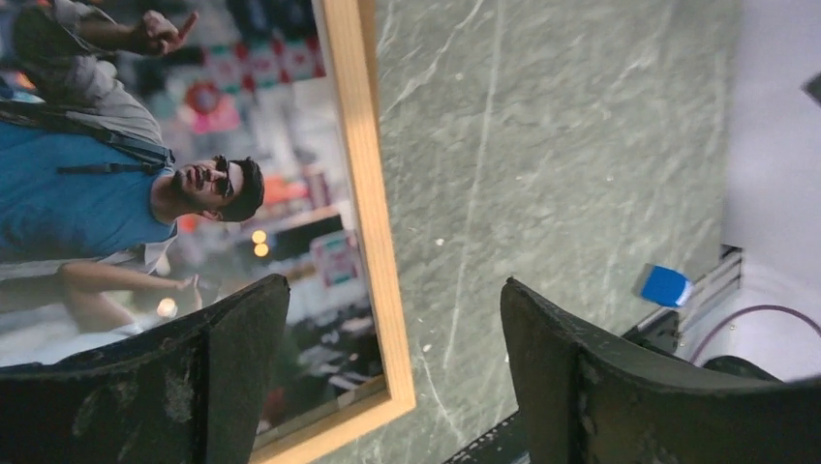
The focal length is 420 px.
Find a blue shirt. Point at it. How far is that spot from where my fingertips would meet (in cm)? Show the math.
Where the fingertips would meet: pixel (392, 283), depth ≈ 14.9 cm
Blue shirt: pixel (73, 215), depth ≈ 21.6 cm
Ahead = object depth − fingertip depth = 21.6 − 14.9 = 6.7 cm
Right of the fingertips ≈ -17.0 cm
Down from the fingertips ≈ -2.8 cm
Total distance = √(ahead² + right² + down²) = √(6.7² + (-17.0)² + (-2.8)²) = 18.5 cm
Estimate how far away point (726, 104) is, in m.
0.54
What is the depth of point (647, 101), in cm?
45.2
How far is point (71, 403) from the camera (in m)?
0.05
